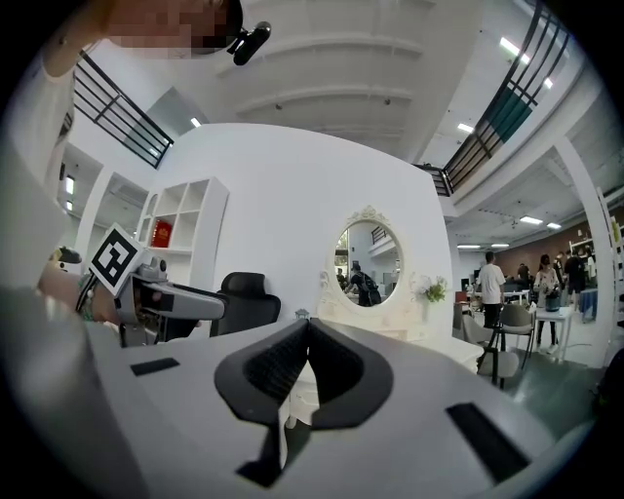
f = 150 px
| the spot at pixel [273, 317] observed depth | 86.6 cm. |
| the spot at pixel [342, 171] observed depth | 115.6 cm. |
| the spot at pixel [238, 271] observed depth | 107.7 cm. |
| the spot at pixel [349, 299] observed depth | 86.8 cm. |
| the spot at pixel [269, 208] observed depth | 117.7 cm. |
| the spot at pixel [378, 313] observed depth | 82.4 cm. |
| depth reading for the spot at pixel [398, 209] | 101.6 cm. |
| Euclidean the spot at pixel [342, 171]–the spot at pixel [398, 209] | 55.1 cm. |
